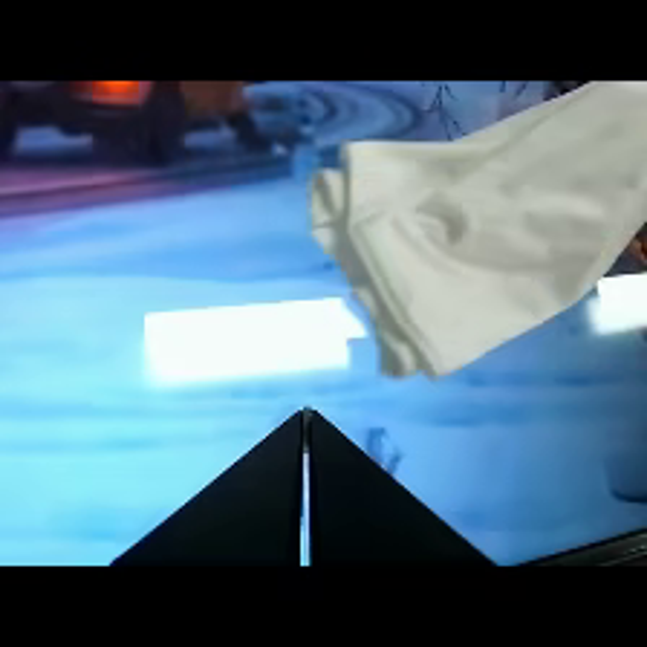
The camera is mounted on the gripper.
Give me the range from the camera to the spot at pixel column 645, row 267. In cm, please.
It's about 72.4 cm away.
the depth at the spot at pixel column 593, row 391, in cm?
Looks like 66.8 cm.
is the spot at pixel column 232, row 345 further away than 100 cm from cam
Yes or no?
no
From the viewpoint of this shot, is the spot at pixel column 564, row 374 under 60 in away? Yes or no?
yes
